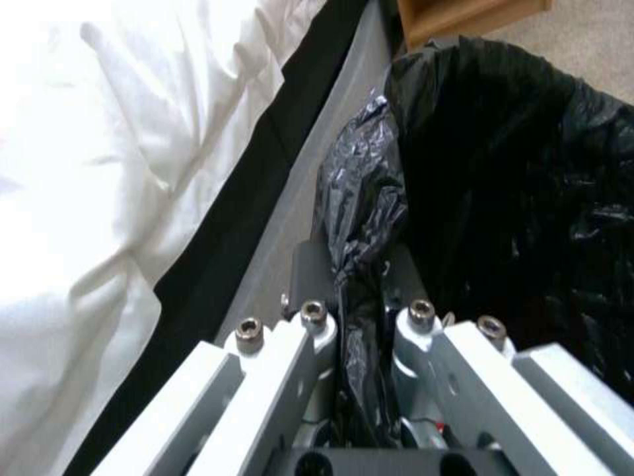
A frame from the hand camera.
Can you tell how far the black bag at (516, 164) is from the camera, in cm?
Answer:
Roughly 18.9 cm from the viewpoint.
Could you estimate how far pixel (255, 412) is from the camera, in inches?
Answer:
Roughly 2.6 in from the viewpoint.
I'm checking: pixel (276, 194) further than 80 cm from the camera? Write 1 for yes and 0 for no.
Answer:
0
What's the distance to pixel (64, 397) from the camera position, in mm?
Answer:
223 mm.
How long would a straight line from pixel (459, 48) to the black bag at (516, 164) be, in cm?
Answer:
Somewhere around 7.6 cm.
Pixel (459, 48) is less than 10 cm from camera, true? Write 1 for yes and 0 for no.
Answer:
0
